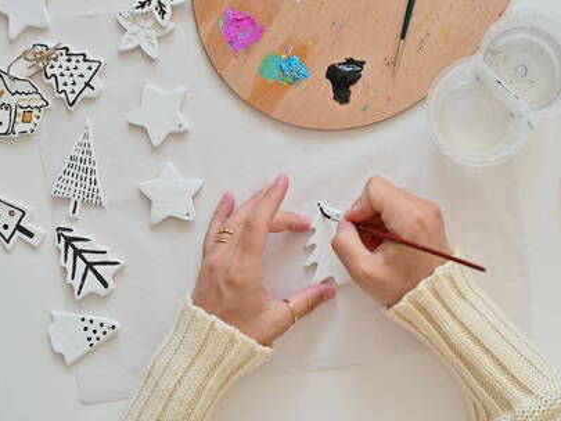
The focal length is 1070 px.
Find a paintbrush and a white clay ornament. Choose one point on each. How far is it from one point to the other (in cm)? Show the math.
Paintbrush: at (402, 241), depth ≈ 100.8 cm
White clay ornament: at (81, 176), depth ≈ 107.8 cm
Gap across the image ≈ 32.5 cm
Depth gap = 107.8 − 100.8 = 7.0 cm
Straight-line distance = √(gap across the image² + depth gap²) = √(32.5² + 7.0²) = 33.2 cm
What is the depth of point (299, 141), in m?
1.073
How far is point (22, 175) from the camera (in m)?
1.082
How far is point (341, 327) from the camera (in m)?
1.077
